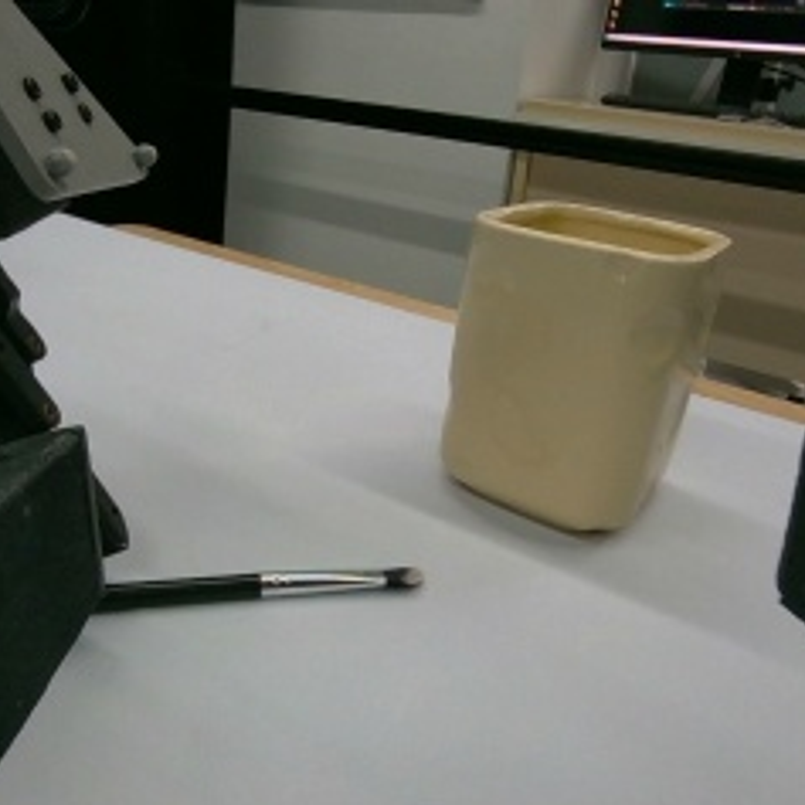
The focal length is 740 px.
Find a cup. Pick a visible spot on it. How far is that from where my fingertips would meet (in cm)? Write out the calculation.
Where the fingertips would meet: at (433, 463), depth ≈ 11.2 cm
Cup: at (589, 287), depth ≈ 23.8 cm
Ahead = object depth - fingertip depth = 23.8 - 11.2 = 12.6 cm
Right of the fingertips ≈ 6.1 cm
Down from the fingertips ≈ -4.8 cm
Distance = sqrt(ahead^2 + right^2 + down^2) = sqrt(12.6^2 + 6.1^2 + (-4.8)^2) = 14.8 cm
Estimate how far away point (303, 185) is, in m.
1.779
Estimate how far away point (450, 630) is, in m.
0.226
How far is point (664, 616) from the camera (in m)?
0.241
